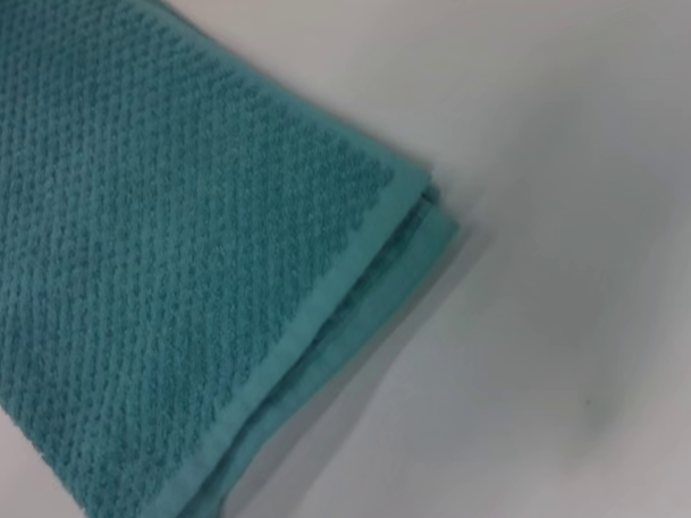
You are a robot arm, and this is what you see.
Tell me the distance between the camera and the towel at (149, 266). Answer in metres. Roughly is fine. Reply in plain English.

Close to 0.29 m.

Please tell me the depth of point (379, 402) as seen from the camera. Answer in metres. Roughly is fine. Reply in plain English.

The depth is 0.28 m.

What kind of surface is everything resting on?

A plain whitish-grey surface

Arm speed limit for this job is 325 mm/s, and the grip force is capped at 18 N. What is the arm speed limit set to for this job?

325 mm/s

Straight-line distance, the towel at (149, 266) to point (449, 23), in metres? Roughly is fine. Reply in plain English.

About 0.15 m apart.

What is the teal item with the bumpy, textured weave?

A towel or cloth

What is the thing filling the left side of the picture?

A folded towel

